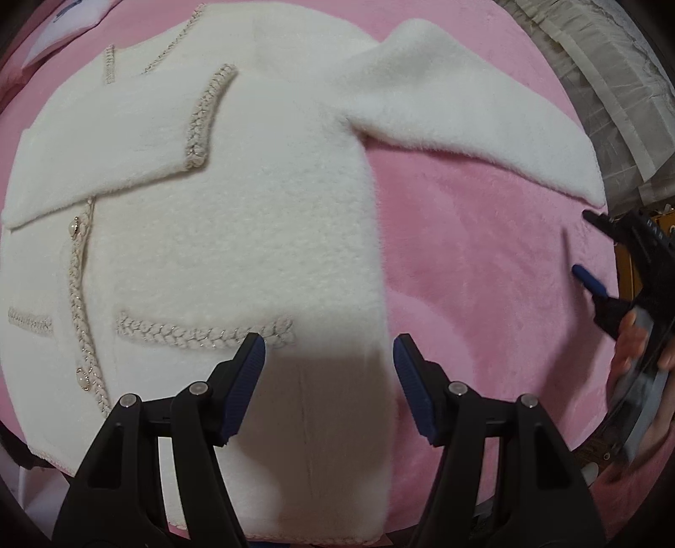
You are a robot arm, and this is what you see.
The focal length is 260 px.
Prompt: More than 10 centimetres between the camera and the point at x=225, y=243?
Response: yes

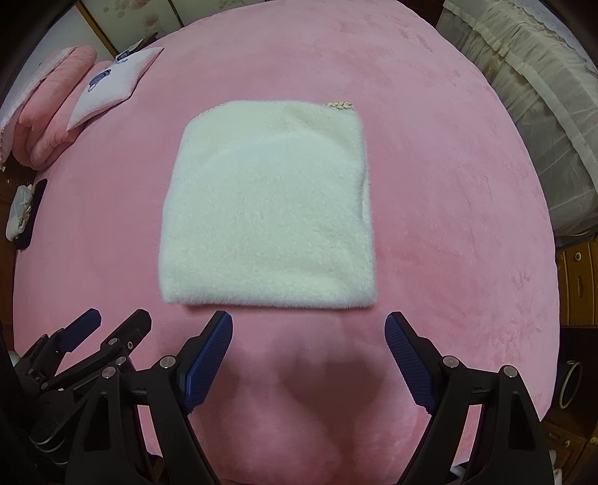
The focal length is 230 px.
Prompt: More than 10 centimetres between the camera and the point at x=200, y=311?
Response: yes

